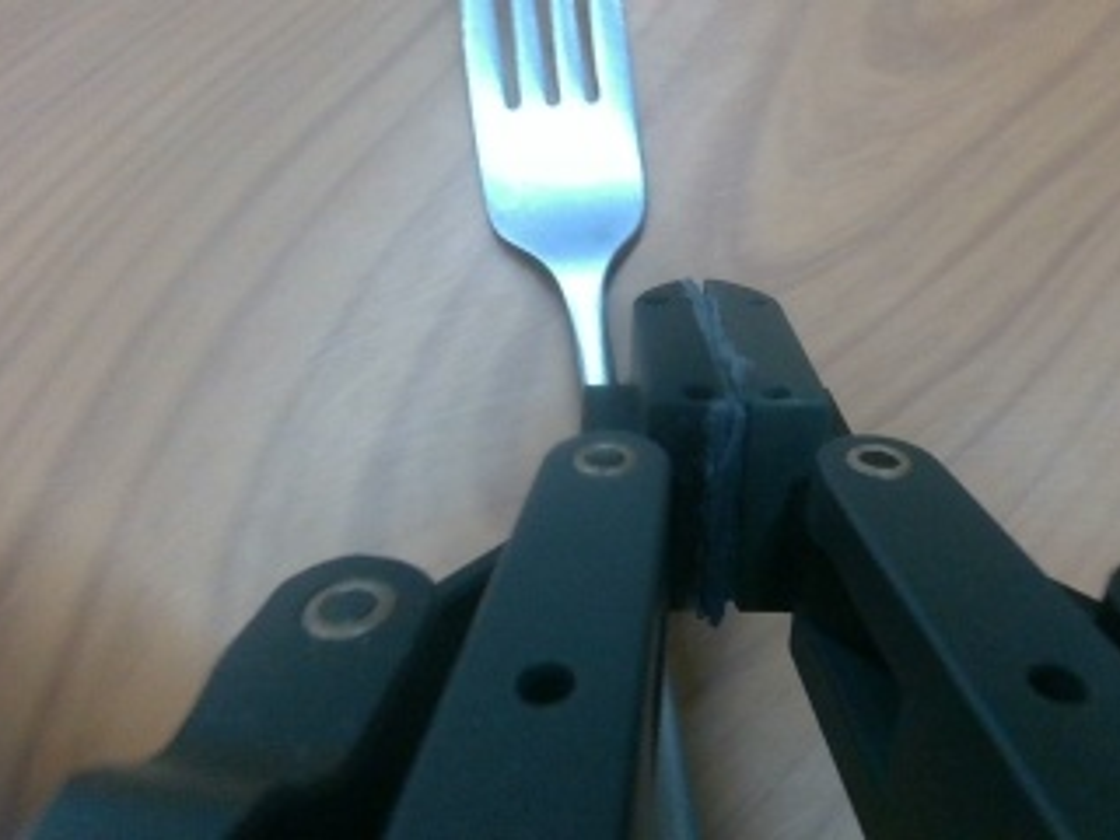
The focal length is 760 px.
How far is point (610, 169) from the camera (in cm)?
11.1
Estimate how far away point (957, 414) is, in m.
0.117
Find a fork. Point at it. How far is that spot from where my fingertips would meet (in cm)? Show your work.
Where the fingertips would meet: at (681, 387), depth ~ 10.8 cm
Fork: at (540, 43), depth ~ 11.3 cm
Ahead = object depth - fingertip depth = 11.3 - 10.8 = 0.5 cm
Right of the fingertips ~ -2.1 cm
Down from the fingertips ~ -5.1 cm
Total distance = sqrt(ahead**2 + right**2 + down**2) = sqrt(0.5**2 + (-2.1)**2 + (-5.1)**2) = 5.5 cm
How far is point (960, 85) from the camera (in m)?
0.122
